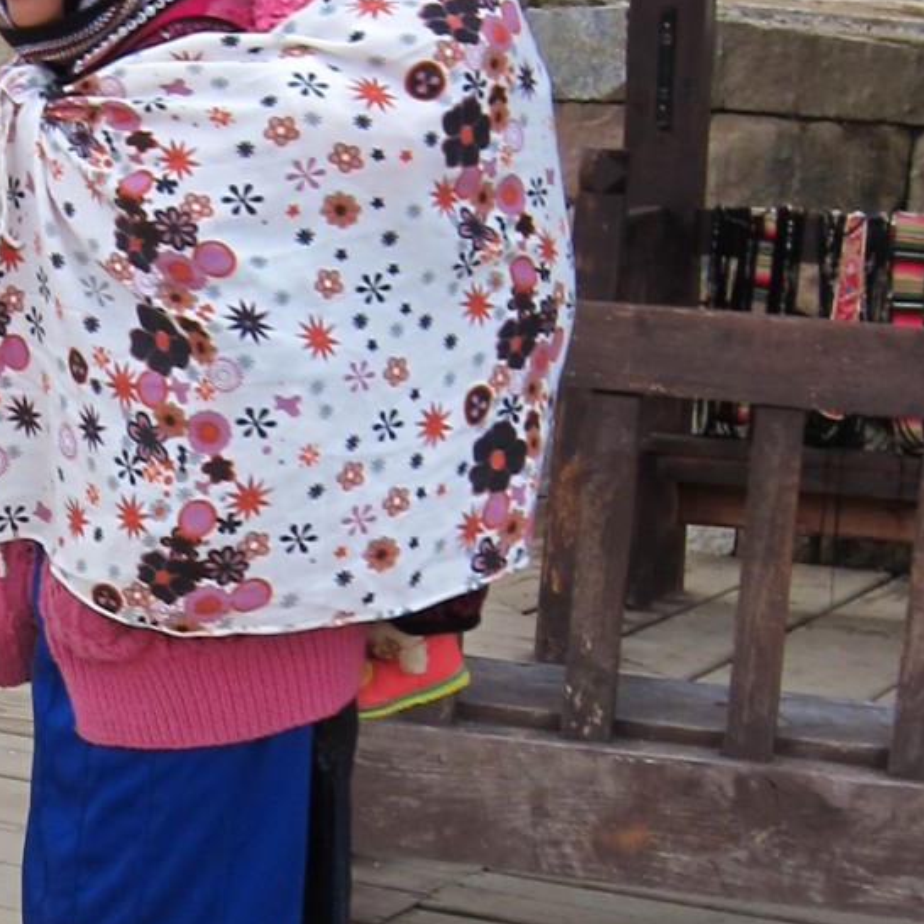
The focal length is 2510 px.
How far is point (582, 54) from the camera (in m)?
6.438
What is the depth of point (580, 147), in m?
6.477
